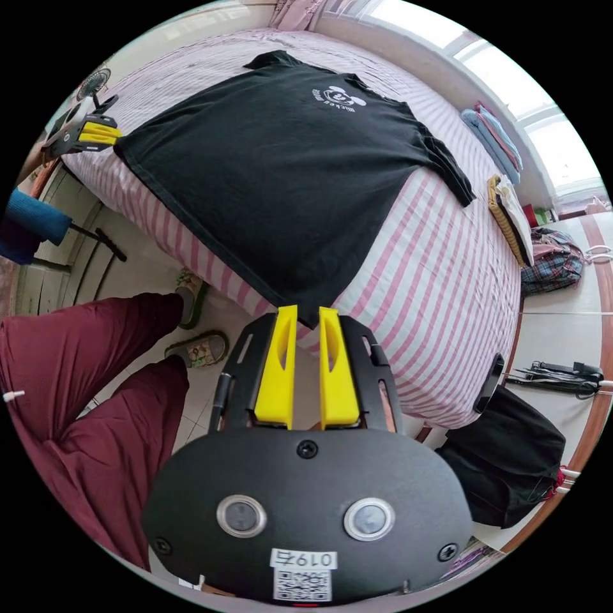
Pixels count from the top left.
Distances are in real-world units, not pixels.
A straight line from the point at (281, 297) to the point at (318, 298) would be 5.3 cm long.
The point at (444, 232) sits 34.3 cm from the camera.
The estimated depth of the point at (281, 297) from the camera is 25.3 cm.
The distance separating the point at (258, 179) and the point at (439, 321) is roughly 42.9 cm.
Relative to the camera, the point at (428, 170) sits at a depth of 34.7 cm.
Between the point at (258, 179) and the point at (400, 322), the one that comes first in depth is the point at (258, 179).
